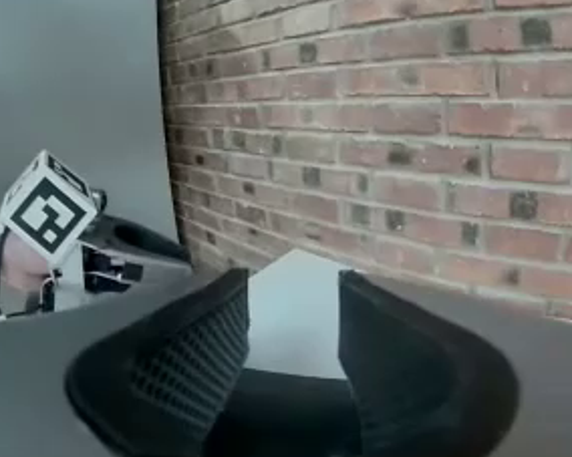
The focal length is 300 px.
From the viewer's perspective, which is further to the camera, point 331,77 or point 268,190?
point 268,190

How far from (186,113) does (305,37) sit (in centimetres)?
44.5

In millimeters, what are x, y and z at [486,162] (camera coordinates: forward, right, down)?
(376, 283, -77)

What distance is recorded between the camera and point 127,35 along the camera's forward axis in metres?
0.576

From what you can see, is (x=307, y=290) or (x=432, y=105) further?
(x=307, y=290)

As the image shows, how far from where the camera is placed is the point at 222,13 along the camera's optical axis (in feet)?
1.825

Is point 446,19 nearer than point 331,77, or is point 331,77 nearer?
point 446,19

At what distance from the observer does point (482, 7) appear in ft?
0.924

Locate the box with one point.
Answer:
(270, 419)

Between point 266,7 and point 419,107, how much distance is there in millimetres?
362

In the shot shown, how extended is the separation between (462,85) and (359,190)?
245mm

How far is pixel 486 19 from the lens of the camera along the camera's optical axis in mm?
287

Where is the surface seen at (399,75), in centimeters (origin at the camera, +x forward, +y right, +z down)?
(39.6, 17.5, -22.1)

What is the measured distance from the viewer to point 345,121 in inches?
19.21

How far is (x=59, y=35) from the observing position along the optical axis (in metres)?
0.466

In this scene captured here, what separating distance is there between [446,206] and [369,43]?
0.285 metres

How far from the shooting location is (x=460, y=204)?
0.426 meters

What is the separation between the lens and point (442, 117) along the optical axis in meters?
0.388
